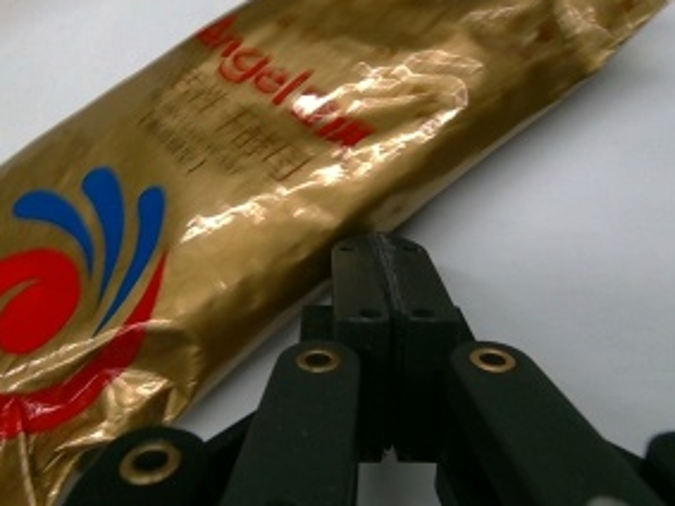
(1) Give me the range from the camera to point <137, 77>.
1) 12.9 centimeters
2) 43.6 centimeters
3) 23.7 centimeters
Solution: 1
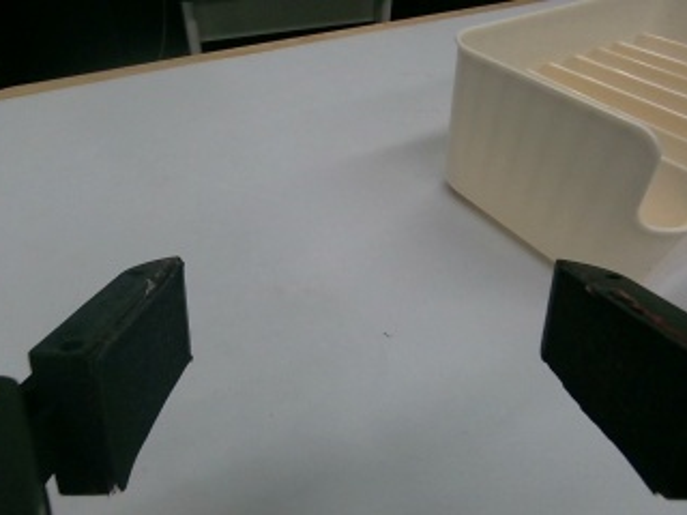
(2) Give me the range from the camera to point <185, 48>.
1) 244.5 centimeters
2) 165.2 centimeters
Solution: 2
